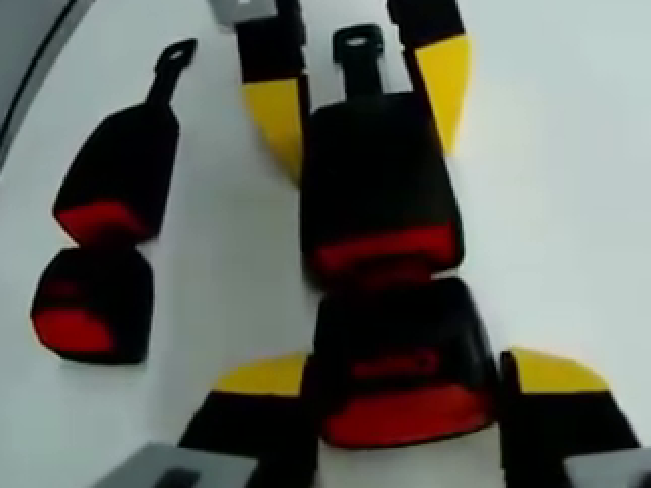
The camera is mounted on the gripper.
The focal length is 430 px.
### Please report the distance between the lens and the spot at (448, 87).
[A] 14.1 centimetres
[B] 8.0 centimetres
A

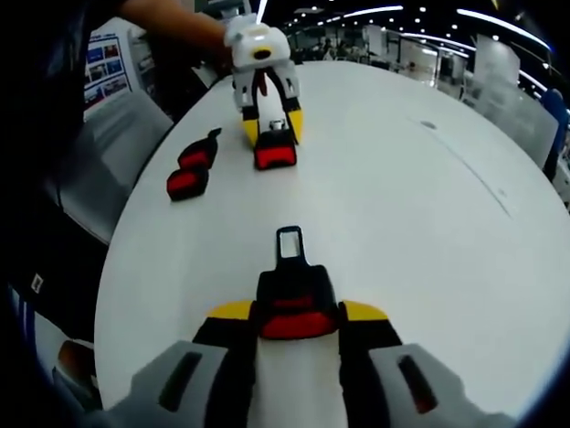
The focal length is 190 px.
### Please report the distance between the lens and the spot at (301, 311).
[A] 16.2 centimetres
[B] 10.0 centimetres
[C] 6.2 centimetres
B

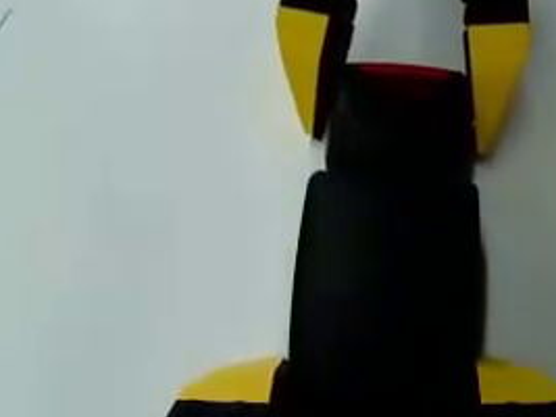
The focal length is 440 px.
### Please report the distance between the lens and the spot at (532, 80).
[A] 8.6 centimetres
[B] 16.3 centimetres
B

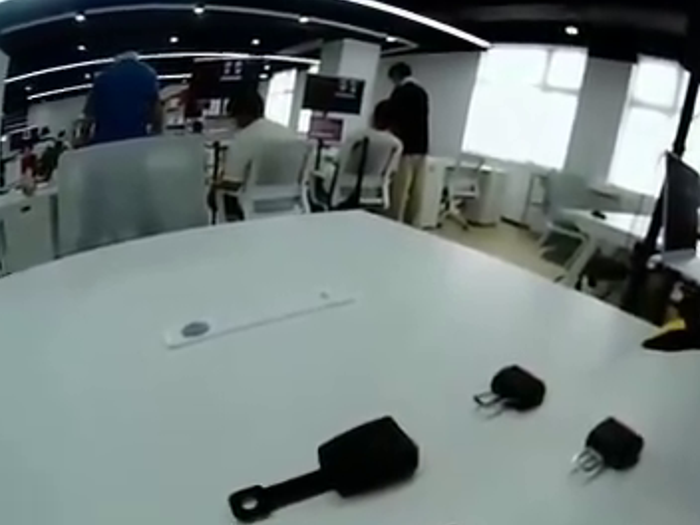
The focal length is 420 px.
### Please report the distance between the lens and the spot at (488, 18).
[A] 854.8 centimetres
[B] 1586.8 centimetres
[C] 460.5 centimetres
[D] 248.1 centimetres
C

